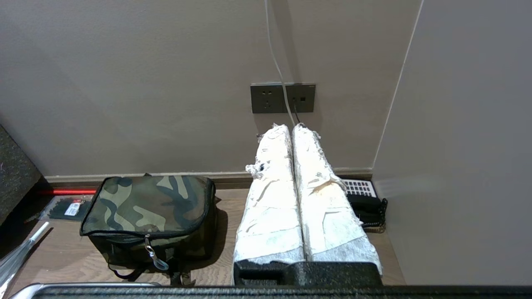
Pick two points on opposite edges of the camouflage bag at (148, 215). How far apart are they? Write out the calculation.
Actual size: about 25.5 cm
Edge pixels: (147, 267), (150, 176)
Size in the image = sqrt((150 - 147)^2 + (267 - 176)^2) = 91 px
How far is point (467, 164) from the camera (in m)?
0.47
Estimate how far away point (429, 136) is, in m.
0.58
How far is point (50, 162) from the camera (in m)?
0.91
